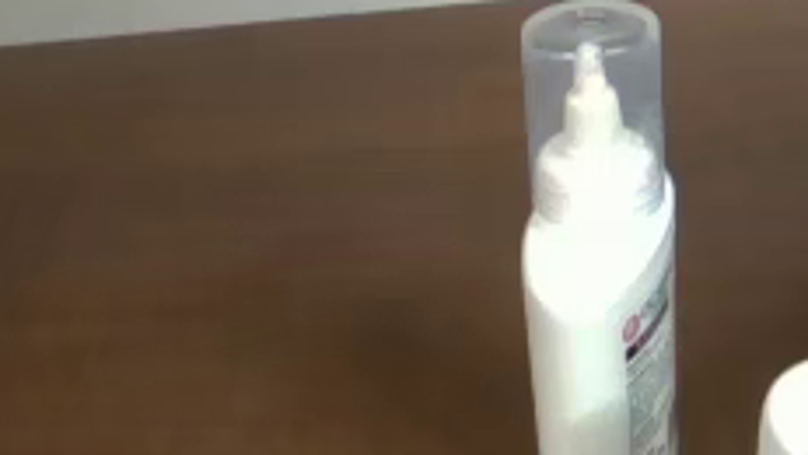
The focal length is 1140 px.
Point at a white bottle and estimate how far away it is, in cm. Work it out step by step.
Position in the image: (599, 232)
Opposite edges: (526, 286), (673, 284)
Apparent size = √((673 − 526)² + (286 − 284)²) = 147 px
Physical size ≈ 3.4 cm
Distance = focal length × physical size ÷ apparent size = 1140 × 3.4 ÷ 147 = 26.4 cm
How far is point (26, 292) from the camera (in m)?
0.459
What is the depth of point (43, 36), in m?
0.705
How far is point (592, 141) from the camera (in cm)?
24.5
